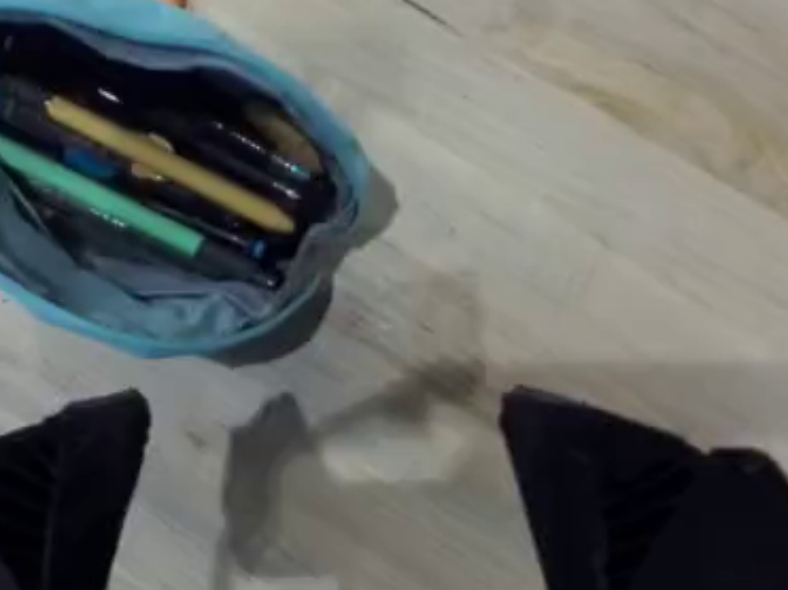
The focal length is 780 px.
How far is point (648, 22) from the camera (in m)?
0.322
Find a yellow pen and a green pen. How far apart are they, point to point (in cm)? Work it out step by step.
Yellow pen: at (162, 166), depth ≈ 31.5 cm
Green pen: at (90, 194), depth ≈ 31.4 cm
Difference across the image ≈ 3.1 cm
Depth difference = 31.5 - 31.4 = 0.1 cm
Total distance = √(difference across the image² + depth difference²) = √(3.1² + 0.1²) = 3.1 cm
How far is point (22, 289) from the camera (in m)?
0.264
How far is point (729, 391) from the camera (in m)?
0.315
